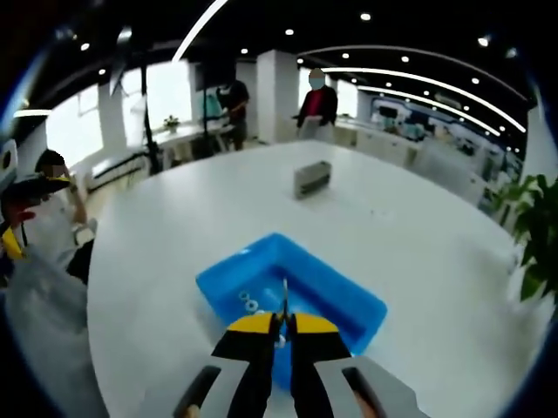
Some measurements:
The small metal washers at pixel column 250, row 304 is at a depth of 20.6 centimetres.
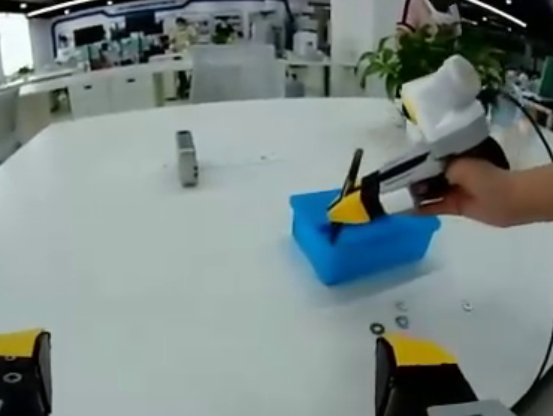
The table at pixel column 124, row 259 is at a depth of 35.9 centimetres.
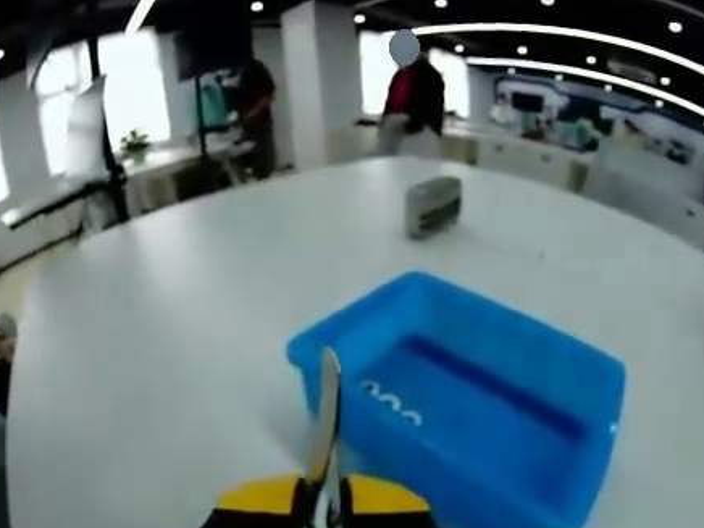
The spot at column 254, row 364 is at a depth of 24.4 centimetres.
